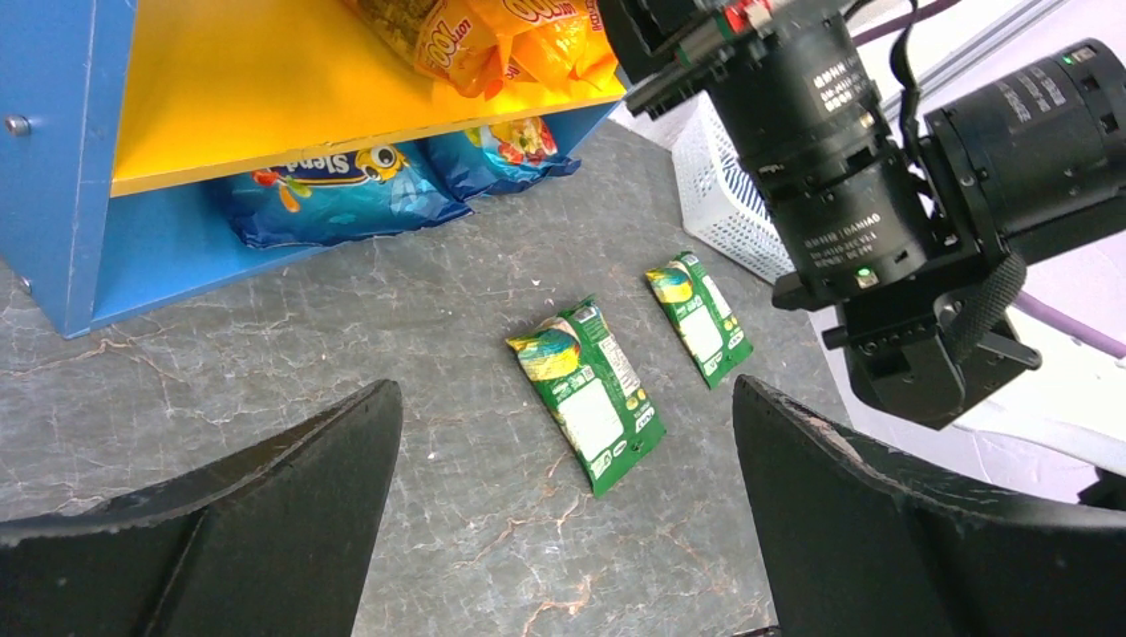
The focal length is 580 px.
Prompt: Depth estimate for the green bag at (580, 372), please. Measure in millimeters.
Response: 529 millimeters

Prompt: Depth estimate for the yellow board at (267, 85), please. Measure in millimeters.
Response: 313 millimeters

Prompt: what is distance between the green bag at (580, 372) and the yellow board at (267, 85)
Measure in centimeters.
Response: 33.0 centimeters

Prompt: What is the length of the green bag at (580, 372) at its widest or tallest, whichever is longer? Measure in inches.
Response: 6.3 inches

